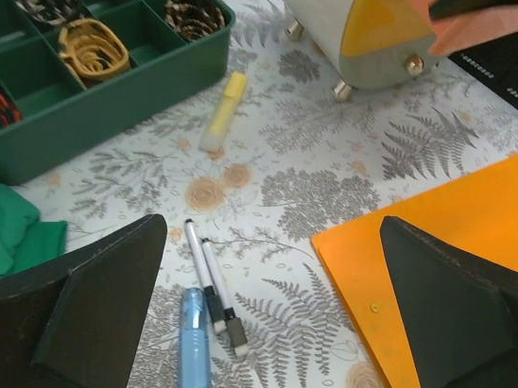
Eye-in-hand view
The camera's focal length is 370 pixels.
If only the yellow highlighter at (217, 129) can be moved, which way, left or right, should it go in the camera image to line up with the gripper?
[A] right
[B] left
A

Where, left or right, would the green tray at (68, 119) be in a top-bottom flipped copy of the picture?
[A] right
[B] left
B

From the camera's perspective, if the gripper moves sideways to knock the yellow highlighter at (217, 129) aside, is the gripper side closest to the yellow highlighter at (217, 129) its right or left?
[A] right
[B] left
B

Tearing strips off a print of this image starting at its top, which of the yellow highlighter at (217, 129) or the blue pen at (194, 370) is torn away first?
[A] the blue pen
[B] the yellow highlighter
B

